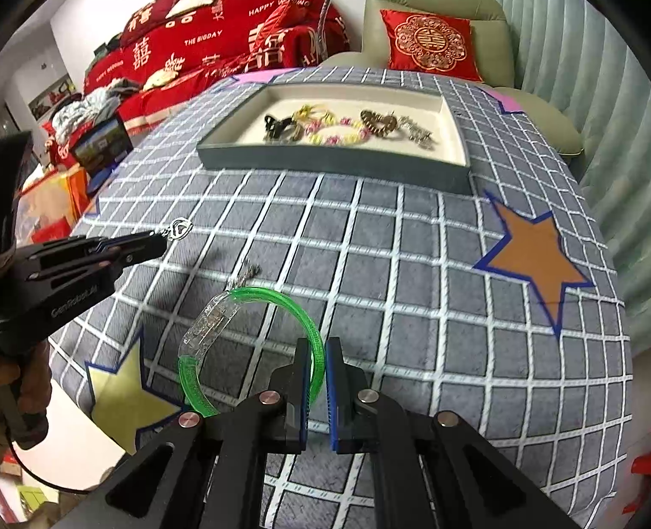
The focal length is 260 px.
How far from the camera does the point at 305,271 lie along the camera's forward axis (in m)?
0.194

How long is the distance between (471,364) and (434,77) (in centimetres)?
61.7

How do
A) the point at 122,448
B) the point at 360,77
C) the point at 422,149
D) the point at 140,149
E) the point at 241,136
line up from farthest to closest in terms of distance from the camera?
the point at 360,77 > the point at 140,149 > the point at 241,136 > the point at 422,149 > the point at 122,448

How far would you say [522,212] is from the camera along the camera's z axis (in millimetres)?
218

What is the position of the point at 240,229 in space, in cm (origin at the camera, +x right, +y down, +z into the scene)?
(-7.5, -3.2, 22.2)

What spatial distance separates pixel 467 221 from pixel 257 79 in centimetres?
57.4

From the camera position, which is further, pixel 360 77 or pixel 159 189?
pixel 360 77

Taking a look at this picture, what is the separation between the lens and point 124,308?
0.186 metres

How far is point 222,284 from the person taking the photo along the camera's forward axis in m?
0.193

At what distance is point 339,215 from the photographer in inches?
8.72

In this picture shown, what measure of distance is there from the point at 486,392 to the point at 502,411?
0.020m

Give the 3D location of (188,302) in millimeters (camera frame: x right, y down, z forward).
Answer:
(-109, 29, 186)

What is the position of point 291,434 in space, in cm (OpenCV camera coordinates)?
(-0.9, 4.4, 5.8)

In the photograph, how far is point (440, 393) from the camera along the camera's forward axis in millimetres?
138

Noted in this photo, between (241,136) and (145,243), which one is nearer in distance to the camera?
(145,243)

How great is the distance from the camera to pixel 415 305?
0.172 meters

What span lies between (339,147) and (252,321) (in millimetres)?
168

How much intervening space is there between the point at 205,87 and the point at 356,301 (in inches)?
50.66

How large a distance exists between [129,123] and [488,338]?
1858mm

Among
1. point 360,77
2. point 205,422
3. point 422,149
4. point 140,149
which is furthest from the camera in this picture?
point 360,77

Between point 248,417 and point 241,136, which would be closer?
point 248,417

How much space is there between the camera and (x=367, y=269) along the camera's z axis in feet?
0.628

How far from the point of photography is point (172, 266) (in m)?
0.207
